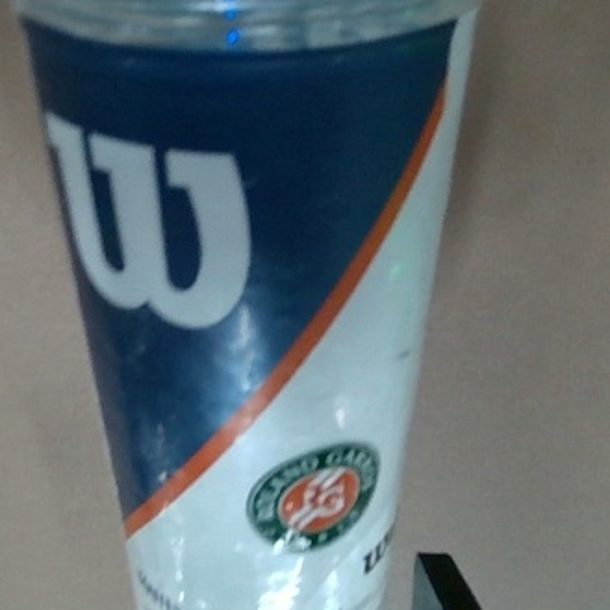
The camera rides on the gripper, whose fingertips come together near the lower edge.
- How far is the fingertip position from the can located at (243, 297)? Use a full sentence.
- The distance separating the can located at (243, 297) from the fingertips is 8.7cm.
